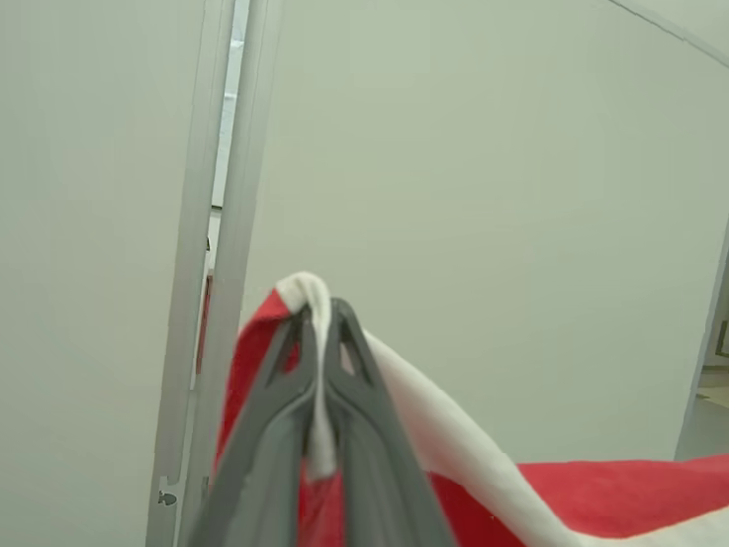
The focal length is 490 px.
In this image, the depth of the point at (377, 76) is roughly 62 cm.
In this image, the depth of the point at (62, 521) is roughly 49 cm.
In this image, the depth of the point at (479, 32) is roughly 68 cm.
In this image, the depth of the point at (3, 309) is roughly 44 cm.
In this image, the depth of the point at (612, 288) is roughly 88 cm.
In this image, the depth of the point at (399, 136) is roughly 64 cm.
